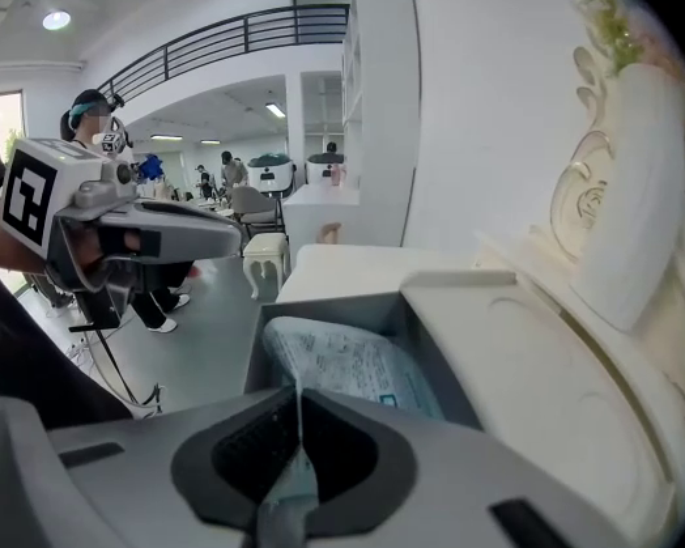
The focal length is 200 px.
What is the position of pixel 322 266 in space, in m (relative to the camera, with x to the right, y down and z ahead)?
(-0.035, -0.014, 0.340)

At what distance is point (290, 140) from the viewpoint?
8.074 ft

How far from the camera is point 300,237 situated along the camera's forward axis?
0.962 metres

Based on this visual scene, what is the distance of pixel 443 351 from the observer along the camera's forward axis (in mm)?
110

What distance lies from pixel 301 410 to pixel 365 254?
335mm

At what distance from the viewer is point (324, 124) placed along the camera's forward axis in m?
2.750

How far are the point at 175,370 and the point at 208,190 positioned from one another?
304.1 centimetres

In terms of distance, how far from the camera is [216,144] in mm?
2876

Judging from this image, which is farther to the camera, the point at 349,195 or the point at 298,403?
the point at 349,195

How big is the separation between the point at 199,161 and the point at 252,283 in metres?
3.376

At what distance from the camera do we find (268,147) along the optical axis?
3092 millimetres

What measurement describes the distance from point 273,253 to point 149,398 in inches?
46.32

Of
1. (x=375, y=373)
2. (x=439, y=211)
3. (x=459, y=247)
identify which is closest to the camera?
(x=375, y=373)

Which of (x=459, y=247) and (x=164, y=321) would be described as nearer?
(x=459, y=247)

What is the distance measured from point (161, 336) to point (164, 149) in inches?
158.24

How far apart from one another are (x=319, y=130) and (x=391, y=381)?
355.8cm

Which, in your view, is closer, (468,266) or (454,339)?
(454,339)

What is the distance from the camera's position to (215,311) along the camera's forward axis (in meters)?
1.258

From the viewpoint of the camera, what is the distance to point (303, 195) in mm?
1106

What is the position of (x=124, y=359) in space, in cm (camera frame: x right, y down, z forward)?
(-144.3, 54.6, 75.6)

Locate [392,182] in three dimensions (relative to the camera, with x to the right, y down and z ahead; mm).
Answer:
(233, -411, 868)

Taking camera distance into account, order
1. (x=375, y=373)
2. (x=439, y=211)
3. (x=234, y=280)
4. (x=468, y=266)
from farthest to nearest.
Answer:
(x=234, y=280) → (x=439, y=211) → (x=468, y=266) → (x=375, y=373)

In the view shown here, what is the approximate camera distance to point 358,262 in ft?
1.193
